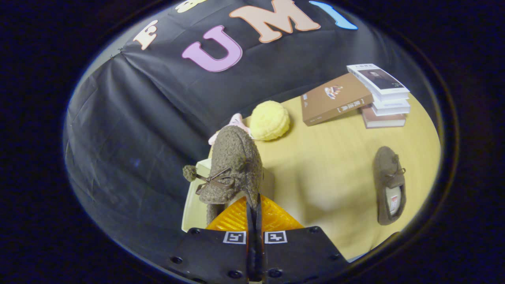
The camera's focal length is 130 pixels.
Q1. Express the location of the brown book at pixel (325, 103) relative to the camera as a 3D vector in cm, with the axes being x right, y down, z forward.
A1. 24.0, -17.3, 37.7

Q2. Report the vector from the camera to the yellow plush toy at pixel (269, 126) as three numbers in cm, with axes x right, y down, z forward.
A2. 4.6, -7.8, 43.0

